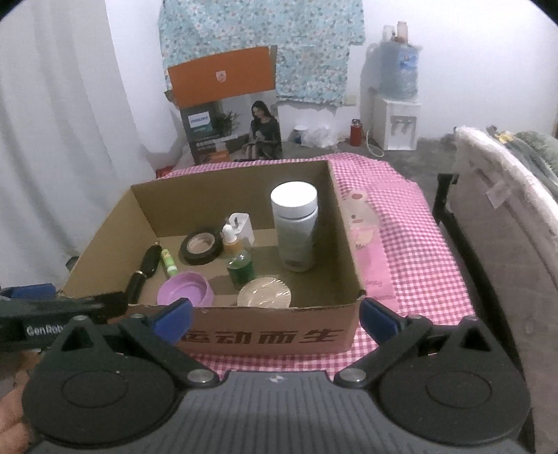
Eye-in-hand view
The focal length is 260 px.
Q1. How far back from the lens is the cardboard box at pixel [272, 336]? In m, please. Number only.
A1. 0.23

Q2. Please report the distance between the lens and the foil-topped tub at pixel [264, 292]. In m, please. Number only.
A2. 0.28

Q3. How far away from the viewer does the point at [330, 283] sit? In m, please. Number only.
A3. 0.33

